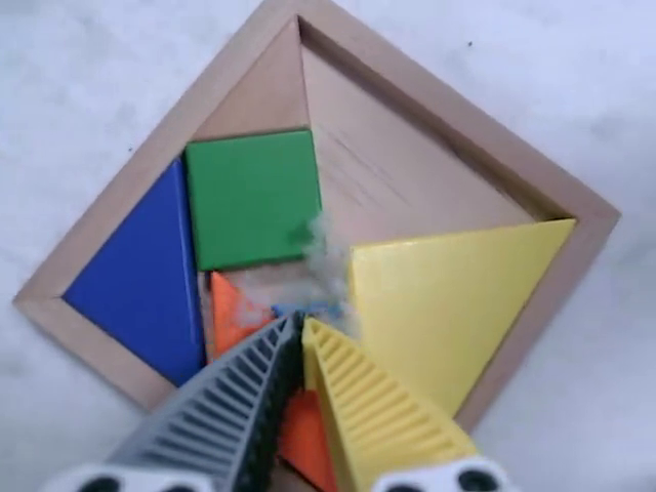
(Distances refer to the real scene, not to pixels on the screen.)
Let me check the distance from the spot at <173, 147> to the spot at <177, 309>. Answer in a sentence. It's about 4.2 centimeters.
What is the depth value of the spot at <173, 147>? Tell me briefly. Approximately 12.3 centimeters.
Distance, the spot at <100, 227> to the spot at <29, 212>? Answer in a sentence. The distance is about 2.1 centimeters.
Distance from the spot at <76, 340> to the spot at <627, 186>? Tell me briefly. approx 15.2 centimeters
Tell me the distance from the camera to the spot at <550, 457>. Tell me briefly. About 12.5 centimeters.
From the viewpoint of this shot, is the spot at <100, 227> under 30 centimeters away? True or false? true
How far off is the spot at <29, 212> from whoever took this picture? Tell me briefly. 12.4 centimeters, roughly.
